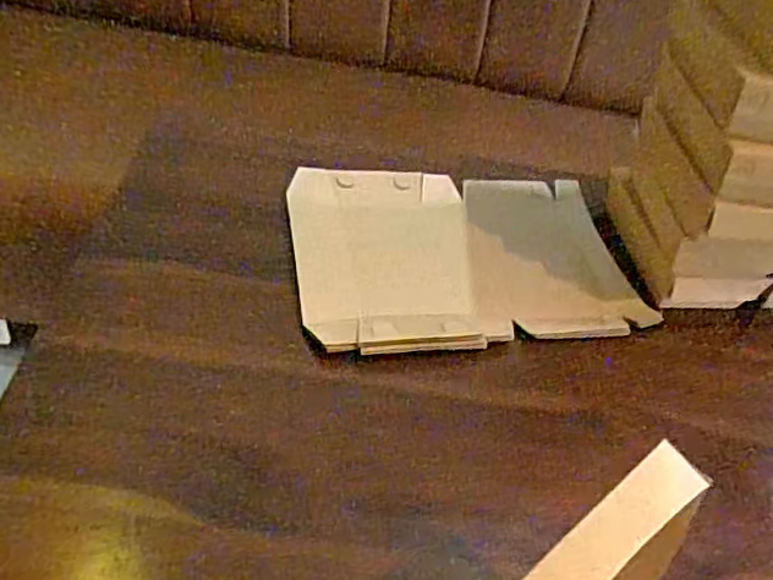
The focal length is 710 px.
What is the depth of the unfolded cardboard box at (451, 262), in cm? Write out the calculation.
Edge pixels: (300, 316), (661, 316)
True size ≈ 35.1 cm
Apparent size = 661 - 300 = 361 px
Depth = focal length * true size / apparent size = 710 * 35.1 / 361 = 69.0 cm
